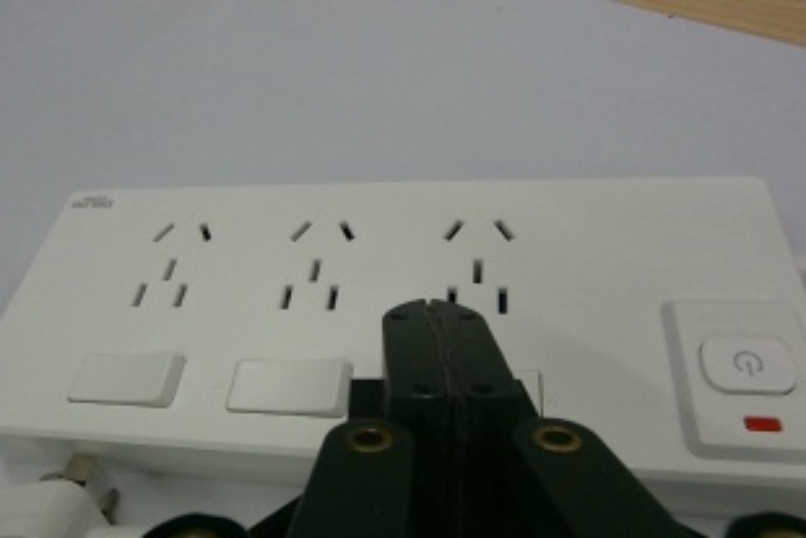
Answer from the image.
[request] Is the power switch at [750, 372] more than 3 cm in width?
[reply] No
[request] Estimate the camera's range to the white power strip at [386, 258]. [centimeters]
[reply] ~15.4 cm
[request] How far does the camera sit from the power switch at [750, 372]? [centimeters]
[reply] ~12.0 cm
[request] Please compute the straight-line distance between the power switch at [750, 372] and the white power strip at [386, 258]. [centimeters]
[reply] ~8.9 cm
